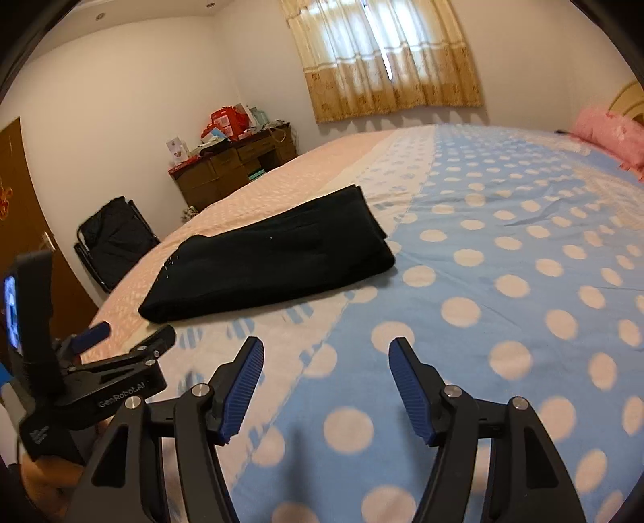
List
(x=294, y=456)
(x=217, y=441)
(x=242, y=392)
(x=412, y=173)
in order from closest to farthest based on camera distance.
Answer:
(x=217, y=441)
(x=242, y=392)
(x=294, y=456)
(x=412, y=173)

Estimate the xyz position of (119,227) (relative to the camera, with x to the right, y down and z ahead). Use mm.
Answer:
(-1478, -361, 1301)

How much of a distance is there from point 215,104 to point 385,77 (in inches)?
65.88

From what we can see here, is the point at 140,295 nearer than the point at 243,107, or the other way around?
the point at 140,295

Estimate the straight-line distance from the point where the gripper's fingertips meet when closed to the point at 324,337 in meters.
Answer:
0.06

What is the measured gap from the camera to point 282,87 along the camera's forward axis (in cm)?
192.4

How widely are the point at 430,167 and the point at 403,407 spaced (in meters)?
0.48

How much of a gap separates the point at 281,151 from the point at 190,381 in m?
2.37

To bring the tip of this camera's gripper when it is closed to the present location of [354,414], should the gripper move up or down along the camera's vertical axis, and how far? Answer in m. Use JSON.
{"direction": "down", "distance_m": 0.050}

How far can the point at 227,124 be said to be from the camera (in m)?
1.88

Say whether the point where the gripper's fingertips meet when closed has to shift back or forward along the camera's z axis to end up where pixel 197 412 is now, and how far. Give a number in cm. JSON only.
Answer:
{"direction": "back", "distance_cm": 6.7}

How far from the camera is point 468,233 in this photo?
242mm

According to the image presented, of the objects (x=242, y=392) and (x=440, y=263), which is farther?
(x=440, y=263)

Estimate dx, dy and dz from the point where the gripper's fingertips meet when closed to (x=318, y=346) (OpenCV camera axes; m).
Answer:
(-0.006, 0.017, 0.056)

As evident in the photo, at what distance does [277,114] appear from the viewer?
216.3 cm

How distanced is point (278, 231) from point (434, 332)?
202 mm

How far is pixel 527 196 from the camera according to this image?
268 mm

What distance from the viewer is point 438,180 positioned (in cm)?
38.7

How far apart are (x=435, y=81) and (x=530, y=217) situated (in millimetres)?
1957

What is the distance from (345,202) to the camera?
0.27 metres

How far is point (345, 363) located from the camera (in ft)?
0.55

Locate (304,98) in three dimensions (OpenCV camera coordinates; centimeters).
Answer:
(-19.8, -173.9, 195.2)

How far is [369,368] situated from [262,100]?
2.83m

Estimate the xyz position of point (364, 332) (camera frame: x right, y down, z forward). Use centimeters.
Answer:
(3.0, 4.2, 18.5)

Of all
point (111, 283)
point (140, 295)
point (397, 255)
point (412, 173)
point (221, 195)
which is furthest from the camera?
point (221, 195)

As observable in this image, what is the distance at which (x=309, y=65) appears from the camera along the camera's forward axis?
165.3cm

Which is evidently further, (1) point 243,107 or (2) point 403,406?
(1) point 243,107
